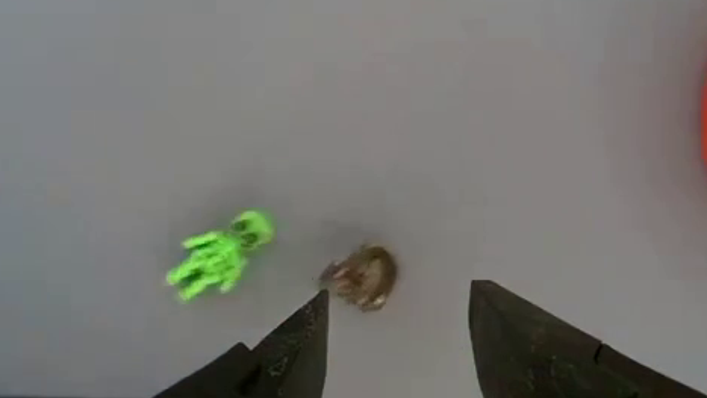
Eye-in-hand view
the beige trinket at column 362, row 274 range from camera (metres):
0.15
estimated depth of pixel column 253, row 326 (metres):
0.16
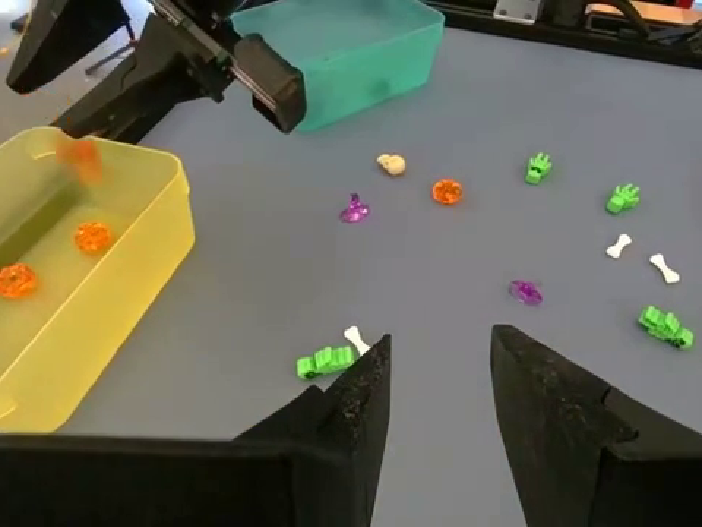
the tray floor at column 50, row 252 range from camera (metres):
0.36
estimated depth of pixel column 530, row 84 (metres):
0.50
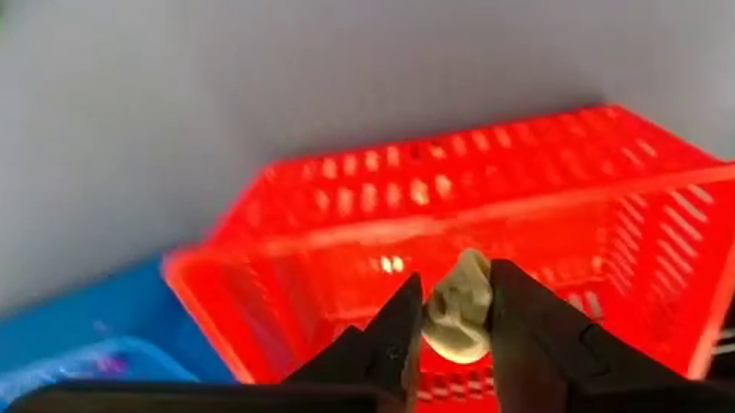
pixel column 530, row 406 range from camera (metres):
0.07
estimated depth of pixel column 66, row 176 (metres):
0.18
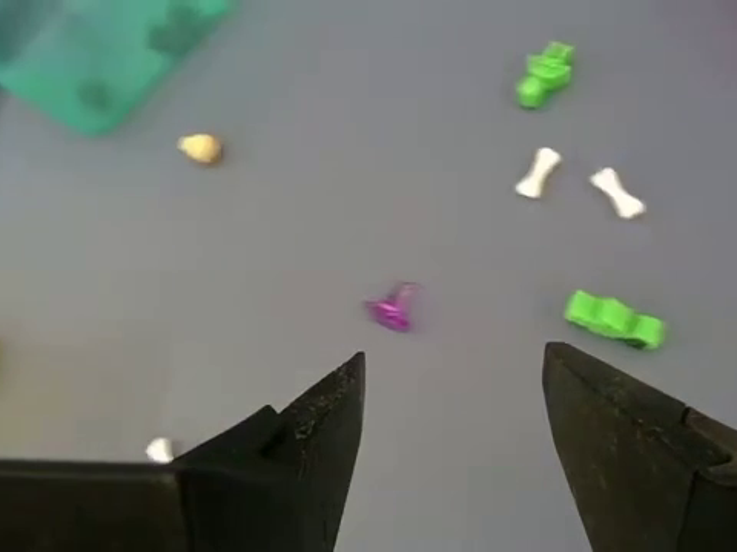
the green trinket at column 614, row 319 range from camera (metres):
0.18
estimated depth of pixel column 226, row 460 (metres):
0.06
